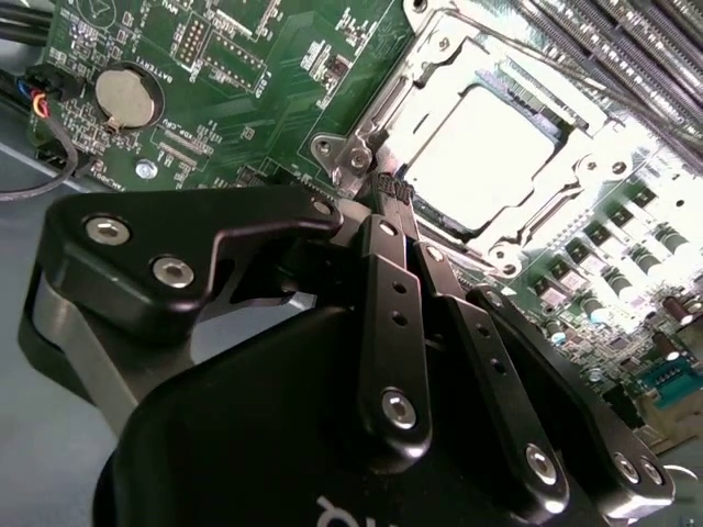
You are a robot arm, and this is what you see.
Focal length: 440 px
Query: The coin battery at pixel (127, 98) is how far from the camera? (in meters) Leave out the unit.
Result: 0.15
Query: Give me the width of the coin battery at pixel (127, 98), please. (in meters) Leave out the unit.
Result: 0.02
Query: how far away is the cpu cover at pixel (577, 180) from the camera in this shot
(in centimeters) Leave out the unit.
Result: 16
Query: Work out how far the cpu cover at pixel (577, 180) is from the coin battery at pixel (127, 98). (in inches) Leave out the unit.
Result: 6
